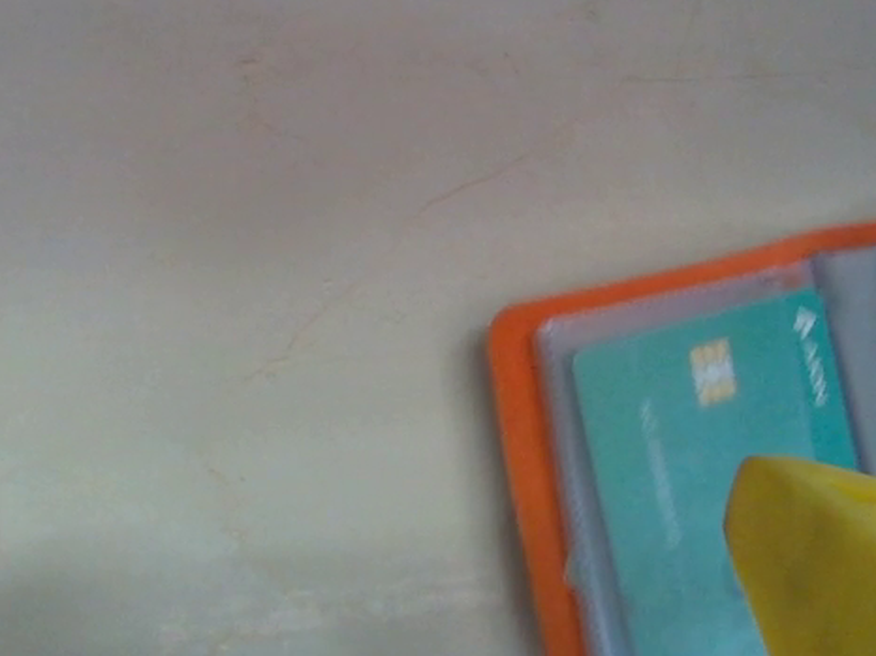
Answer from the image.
The axial distance from the jaws to the teal-green credit card at [690, 397] is five centimetres.
The horizontal offset in the image from the tool tip to the teal-green credit card at [690, 397] is seven centimetres right.
